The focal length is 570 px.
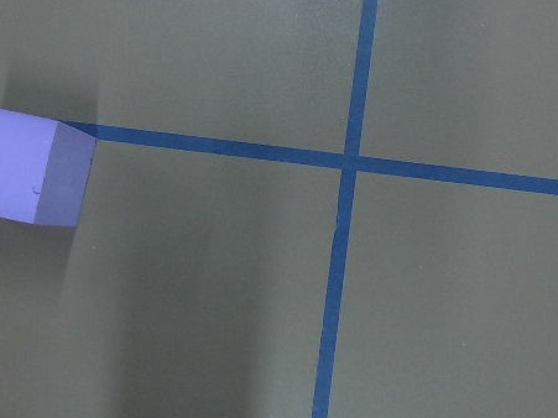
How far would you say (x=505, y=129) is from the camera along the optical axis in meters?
0.37

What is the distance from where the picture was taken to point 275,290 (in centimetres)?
37.4

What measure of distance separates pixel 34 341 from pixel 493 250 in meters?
0.30

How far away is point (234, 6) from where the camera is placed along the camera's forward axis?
387 mm

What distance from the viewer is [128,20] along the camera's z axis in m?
0.39

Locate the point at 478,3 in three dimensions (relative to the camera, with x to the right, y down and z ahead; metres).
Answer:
(0.136, -0.141, 0.379)

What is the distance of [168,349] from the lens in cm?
37.5

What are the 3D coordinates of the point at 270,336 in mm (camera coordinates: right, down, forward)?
(-5, 82, 373)

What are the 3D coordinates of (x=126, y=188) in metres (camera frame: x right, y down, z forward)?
(-0.101, -0.014, 0.383)

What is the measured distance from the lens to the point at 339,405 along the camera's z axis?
0.37m

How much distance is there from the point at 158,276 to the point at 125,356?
0.06 meters

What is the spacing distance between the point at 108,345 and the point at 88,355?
0.01 m

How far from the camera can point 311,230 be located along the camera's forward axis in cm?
37.6

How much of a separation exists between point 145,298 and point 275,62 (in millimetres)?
179

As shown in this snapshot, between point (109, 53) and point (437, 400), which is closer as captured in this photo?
point (437, 400)

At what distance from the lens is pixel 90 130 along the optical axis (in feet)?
1.27

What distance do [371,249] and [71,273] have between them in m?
0.20

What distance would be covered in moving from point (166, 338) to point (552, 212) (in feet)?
0.87

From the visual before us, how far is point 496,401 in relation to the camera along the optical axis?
36.4cm
